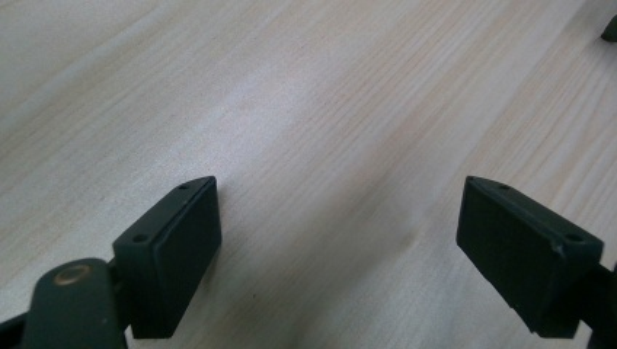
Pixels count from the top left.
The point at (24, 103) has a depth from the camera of 9.9 cm.
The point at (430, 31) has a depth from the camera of 13.7 cm.
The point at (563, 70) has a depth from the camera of 14.9 cm.
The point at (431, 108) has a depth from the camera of 12.9 cm.
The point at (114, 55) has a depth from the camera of 10.7 cm.
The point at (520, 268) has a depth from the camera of 7.1 cm.
